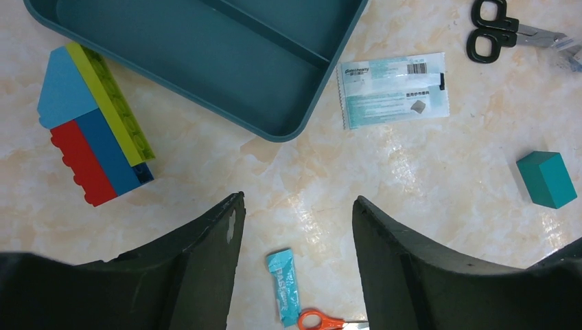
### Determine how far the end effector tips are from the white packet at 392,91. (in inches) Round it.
approx 7in

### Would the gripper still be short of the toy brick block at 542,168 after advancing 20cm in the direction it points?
Nope.

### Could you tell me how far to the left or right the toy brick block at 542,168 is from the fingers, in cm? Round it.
Something like 23cm to the right.

